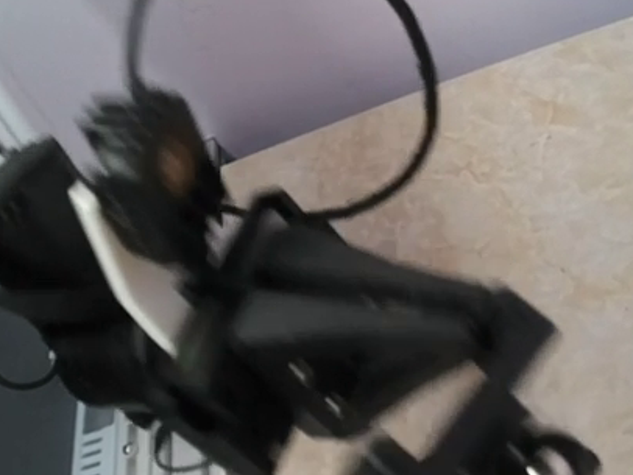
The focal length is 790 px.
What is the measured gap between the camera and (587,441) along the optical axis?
1.480 ft

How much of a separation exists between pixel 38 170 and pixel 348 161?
0.426 m

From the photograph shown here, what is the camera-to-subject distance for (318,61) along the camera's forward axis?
76.1cm

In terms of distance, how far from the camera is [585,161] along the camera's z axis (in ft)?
1.971

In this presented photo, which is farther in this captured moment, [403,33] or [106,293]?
[403,33]

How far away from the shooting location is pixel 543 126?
64.5 centimetres

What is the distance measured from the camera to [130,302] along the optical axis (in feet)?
0.855

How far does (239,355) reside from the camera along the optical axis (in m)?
0.262

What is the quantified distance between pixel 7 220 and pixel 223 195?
9.5cm

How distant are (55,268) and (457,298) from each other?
6.31 inches

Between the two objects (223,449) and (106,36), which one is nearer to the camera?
(223,449)

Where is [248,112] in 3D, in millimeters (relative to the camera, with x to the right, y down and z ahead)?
(-68, -125, 794)

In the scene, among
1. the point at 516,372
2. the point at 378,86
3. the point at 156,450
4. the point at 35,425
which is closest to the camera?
the point at 516,372

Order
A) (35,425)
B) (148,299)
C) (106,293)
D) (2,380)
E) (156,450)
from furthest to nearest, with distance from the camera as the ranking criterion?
1. (2,380)
2. (35,425)
3. (156,450)
4. (106,293)
5. (148,299)

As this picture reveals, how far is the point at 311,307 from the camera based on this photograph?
0.258 metres

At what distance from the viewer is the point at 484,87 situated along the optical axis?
705 millimetres

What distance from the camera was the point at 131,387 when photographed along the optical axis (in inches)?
12.80

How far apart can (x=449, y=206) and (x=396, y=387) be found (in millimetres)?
374

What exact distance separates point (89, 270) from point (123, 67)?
0.472m

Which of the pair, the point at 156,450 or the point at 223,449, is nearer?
the point at 223,449

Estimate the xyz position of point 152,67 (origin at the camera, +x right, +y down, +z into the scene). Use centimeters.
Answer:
(-15.6, -16.2, 74.5)

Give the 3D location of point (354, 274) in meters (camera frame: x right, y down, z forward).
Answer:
(0.013, 0.012, 0.263)

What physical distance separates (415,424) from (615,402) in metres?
0.127
